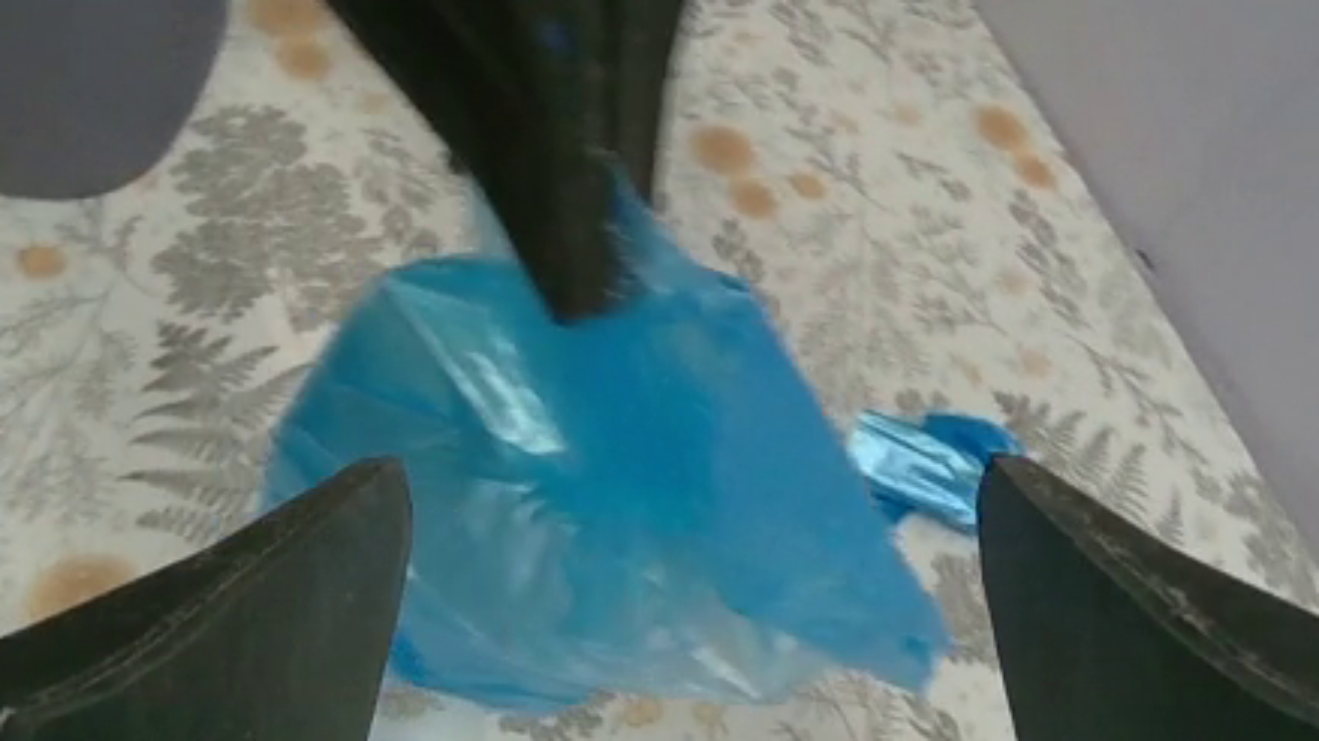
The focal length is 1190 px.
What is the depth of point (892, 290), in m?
0.671
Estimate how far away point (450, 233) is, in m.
0.616
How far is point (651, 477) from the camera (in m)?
0.196
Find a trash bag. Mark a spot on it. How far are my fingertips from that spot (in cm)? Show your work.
Where the fingertips would meet: pixel (691, 485), depth ≈ 14.9 cm
Trash bag: pixel (645, 516), depth ≈ 19.9 cm
Forward = object depth - fingertip depth = 19.9 - 14.9 = 5.0 cm
Right of the fingertips ≈ -0.8 cm
Down from the fingertips ≈ 1.2 cm
Straight-line distance = √(forward² + right² + down²) = √(5.0² + (-0.8)² + 1.2²) = 5.2 cm
